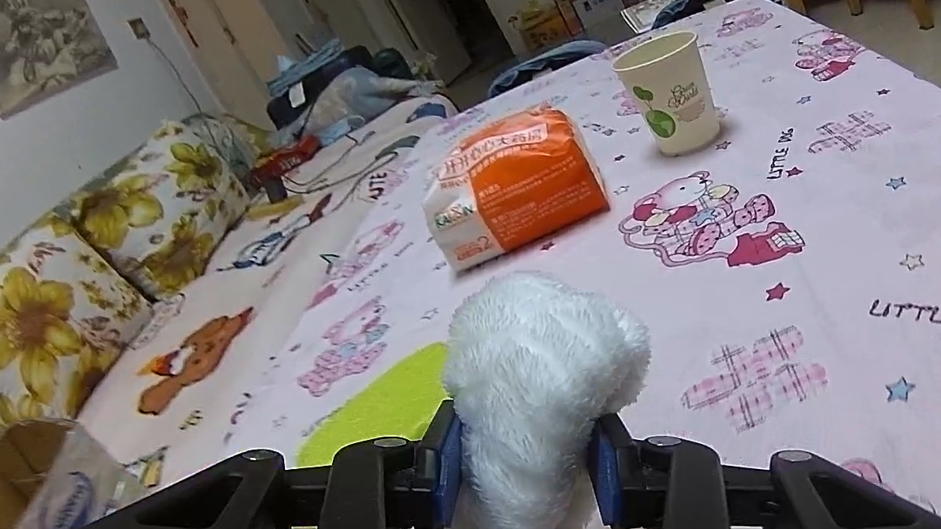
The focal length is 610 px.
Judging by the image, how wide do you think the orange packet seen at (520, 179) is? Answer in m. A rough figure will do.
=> about 0.10m
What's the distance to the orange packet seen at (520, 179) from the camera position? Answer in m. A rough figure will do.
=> about 0.35m
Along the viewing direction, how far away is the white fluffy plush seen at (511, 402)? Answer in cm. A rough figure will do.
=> about 11cm
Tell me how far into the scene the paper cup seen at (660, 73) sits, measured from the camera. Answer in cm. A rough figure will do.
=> about 35cm
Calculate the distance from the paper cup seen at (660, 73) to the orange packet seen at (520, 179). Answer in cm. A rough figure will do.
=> about 11cm
